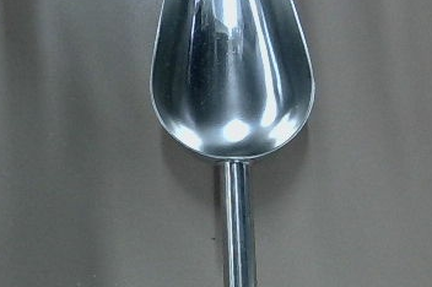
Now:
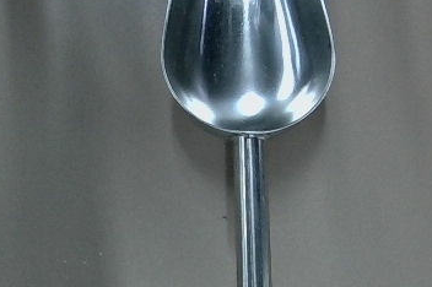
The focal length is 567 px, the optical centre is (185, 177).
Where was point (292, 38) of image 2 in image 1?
[274, 67]
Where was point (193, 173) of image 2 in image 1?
[182, 196]
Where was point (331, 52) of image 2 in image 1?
[311, 81]
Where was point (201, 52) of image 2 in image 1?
[189, 81]
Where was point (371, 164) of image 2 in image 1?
[353, 186]
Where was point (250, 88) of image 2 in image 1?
[236, 115]
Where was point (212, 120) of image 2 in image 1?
[200, 147]
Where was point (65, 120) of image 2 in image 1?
[59, 147]
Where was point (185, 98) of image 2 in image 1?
[174, 126]
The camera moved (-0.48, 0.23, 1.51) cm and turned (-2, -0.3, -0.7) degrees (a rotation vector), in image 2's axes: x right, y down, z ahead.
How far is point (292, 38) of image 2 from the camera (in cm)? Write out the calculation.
Same point in image 1: (274, 67)
Lens distortion: small
With the camera's turn undone = (274, 67) rotated by (2, 0.3, 0.7) degrees = (279, 47)
Disparity in x = 279 - 292 = -13 px
Pixels from centre = 279 - 185 = 94 px
Depth = (focal length * move right - pixels from centre * move ahead) / disparity = (567 * (-0.48) - 94 * 1.51) / (-13) = (-272.16 - 141.94) / (-13) = -414.1 / (-13) = 31.9 cm
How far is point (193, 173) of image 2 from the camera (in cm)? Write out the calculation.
Same point in image 1: (182, 196)
Lens distortion: small
With the camera's turn undone = (182, 196) rotated by (2, 0.3, 0.7) degrees = (185, 176)
Disparity in x = 185 - 193 = -8 px, too small to triangulate
Depth by eye ≈ 35.3 cm
